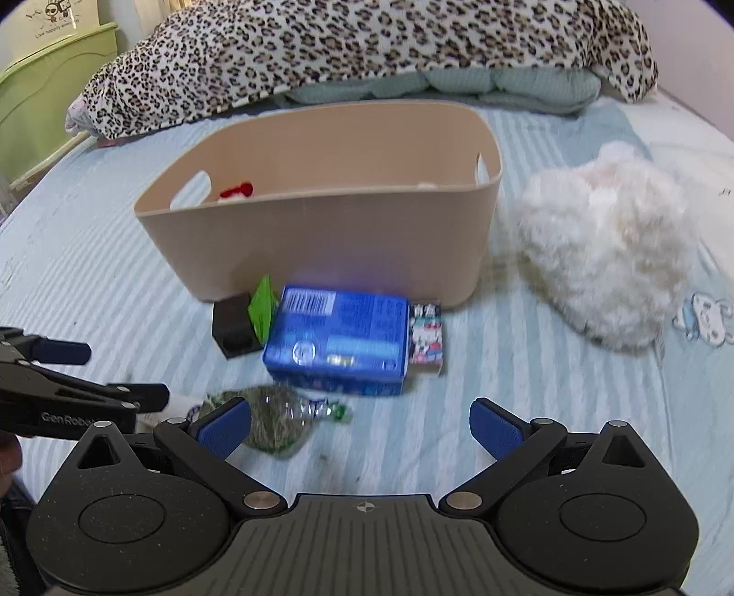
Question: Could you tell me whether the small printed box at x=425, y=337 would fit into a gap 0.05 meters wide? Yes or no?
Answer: yes

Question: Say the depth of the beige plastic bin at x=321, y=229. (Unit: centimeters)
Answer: Close to 21.1 centimeters.

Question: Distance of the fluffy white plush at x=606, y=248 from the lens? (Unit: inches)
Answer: It's roughly 7.9 inches from the lens.

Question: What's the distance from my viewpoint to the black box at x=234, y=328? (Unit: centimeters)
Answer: The black box at x=234, y=328 sits about 24.8 centimeters away.

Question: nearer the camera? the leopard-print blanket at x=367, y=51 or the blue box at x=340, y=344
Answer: That would be the blue box.

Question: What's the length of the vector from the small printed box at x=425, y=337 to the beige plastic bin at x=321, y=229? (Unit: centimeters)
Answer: About 10.2 centimeters.

